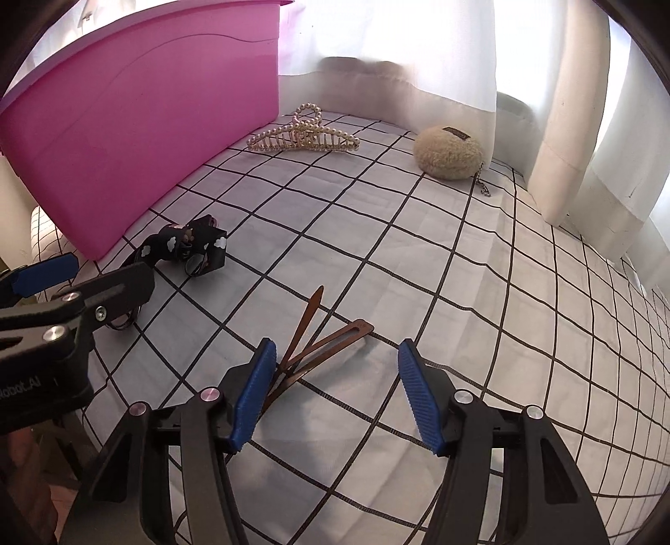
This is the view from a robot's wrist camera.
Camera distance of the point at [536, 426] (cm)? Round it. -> 5 cm
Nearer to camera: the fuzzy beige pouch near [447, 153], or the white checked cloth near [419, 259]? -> The white checked cloth
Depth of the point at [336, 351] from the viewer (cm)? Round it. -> 12 cm
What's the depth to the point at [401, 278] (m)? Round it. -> 0.15 m
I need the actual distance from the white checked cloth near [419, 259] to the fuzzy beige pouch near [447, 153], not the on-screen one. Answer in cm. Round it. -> 11 cm
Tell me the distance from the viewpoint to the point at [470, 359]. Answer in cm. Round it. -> 12 cm
